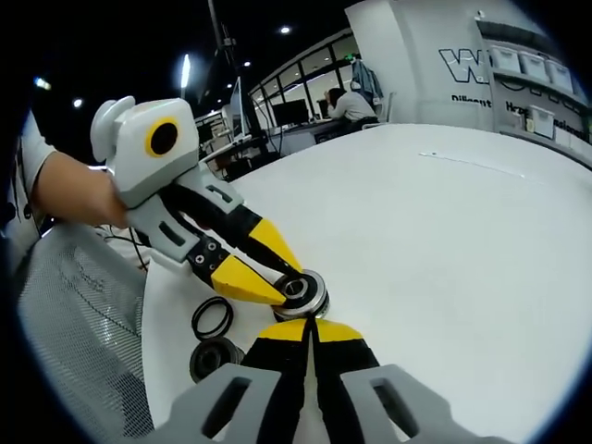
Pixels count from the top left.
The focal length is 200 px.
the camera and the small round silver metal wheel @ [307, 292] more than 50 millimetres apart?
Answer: Yes.
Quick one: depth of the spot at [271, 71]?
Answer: 3366 millimetres.
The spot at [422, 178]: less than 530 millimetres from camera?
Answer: Yes.
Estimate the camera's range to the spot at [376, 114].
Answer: 1914 millimetres.
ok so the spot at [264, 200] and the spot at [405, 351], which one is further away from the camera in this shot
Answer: The spot at [264, 200].
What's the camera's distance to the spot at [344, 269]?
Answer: 159 millimetres.
